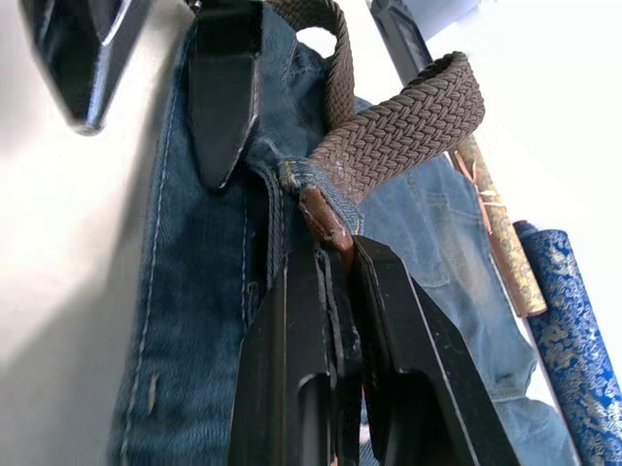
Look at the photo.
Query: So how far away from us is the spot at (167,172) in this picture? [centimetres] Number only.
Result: 11.9
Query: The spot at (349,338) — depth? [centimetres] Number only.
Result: 6.4
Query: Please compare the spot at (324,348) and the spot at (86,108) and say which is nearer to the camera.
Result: spot at (324,348)
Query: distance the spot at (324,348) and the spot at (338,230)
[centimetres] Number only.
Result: 3.3
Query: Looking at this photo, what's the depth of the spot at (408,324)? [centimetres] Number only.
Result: 6.4
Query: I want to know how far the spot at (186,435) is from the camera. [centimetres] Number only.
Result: 8.9
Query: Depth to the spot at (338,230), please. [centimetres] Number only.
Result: 8.7
